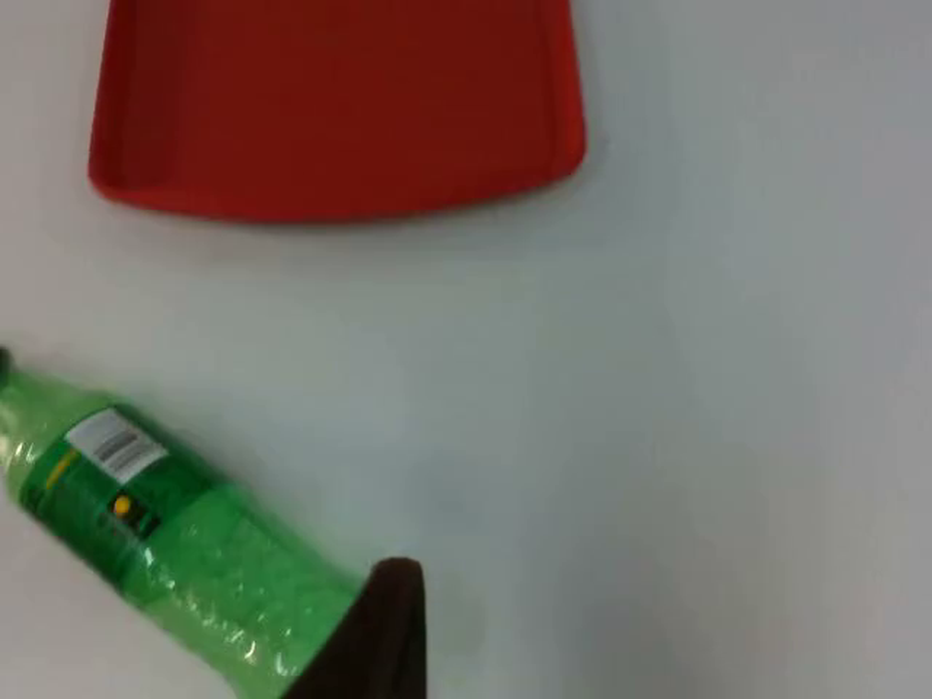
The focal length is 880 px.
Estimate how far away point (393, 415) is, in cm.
40.3
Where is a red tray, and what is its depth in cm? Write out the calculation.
Position in the image: (251, 109)
Endpoints: (96, 110), (581, 110)
Size in the image = 581 − 96 = 485 px
Physical size ≈ 24.8 cm
Depth = focal length × physical size ÷ size in the image = 880 × 24.8 ÷ 485 = 45.0 cm
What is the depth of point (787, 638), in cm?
36.0
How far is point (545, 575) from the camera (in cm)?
37.4
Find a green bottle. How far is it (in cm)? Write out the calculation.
Position in the image: (166, 530)
Endpoints: (102, 574), (194, 454)
Size in the image = √((194 − 102)² + (574 − 454)²) = 151 px
Physical size ≈ 5.6 cm
Depth = focal length × physical size ÷ size in the image = 880 × 5.6 ÷ 151 = 32.6 cm
